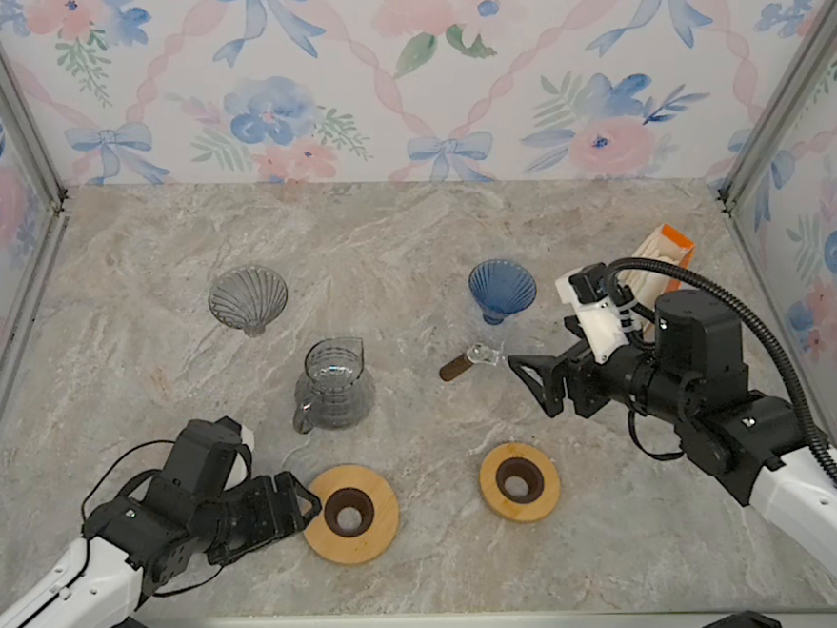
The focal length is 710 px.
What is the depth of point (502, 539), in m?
0.862
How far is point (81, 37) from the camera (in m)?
1.042
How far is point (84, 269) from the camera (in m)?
1.129
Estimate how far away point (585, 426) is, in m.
0.959
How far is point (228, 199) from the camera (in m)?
1.222
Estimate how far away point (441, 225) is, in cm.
118.7
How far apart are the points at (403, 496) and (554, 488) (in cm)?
18.8
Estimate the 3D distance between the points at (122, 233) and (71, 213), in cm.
11.1
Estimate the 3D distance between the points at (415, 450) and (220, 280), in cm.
35.9
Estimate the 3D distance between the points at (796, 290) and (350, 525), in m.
0.774
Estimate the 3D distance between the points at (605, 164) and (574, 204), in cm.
9.0
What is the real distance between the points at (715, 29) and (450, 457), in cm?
72.2
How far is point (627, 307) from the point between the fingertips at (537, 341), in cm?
14.7
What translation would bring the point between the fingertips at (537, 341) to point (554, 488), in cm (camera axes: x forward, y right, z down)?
8.1, 4.2, 19.0
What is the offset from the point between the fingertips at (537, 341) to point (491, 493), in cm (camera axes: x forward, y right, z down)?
7.7, -3.6, 19.5
